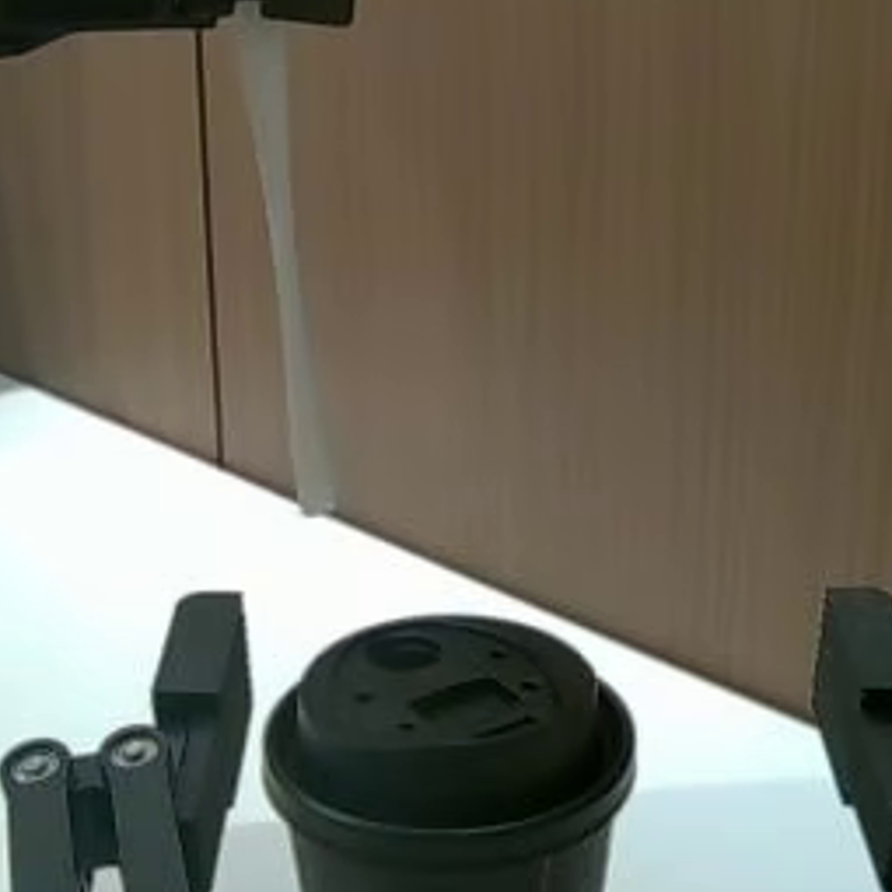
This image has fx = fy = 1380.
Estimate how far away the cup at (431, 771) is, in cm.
31.2
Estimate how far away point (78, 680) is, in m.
0.552
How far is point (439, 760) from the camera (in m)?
0.298
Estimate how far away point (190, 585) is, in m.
0.637
